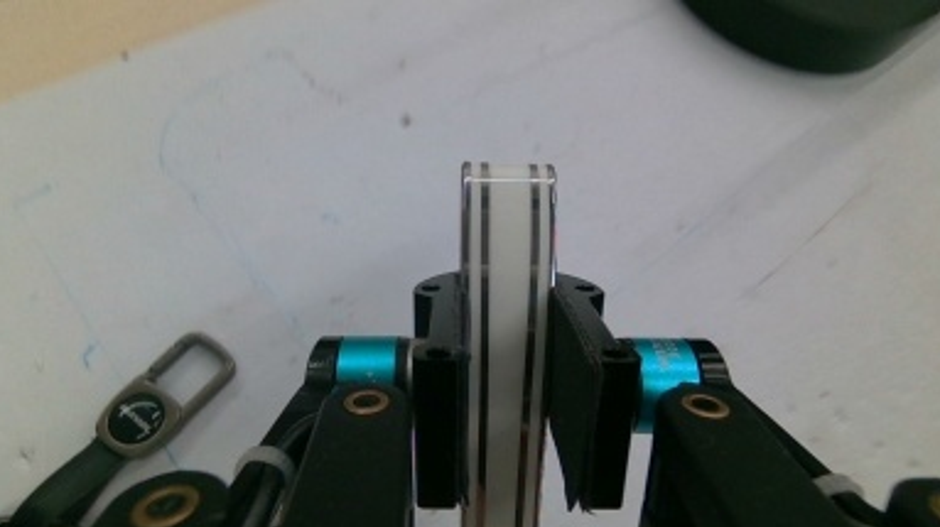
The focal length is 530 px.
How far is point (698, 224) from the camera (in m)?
0.232
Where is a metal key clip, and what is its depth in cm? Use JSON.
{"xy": [143, 420], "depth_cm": 16.1}
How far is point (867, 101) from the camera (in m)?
0.281
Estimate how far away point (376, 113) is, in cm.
23.1
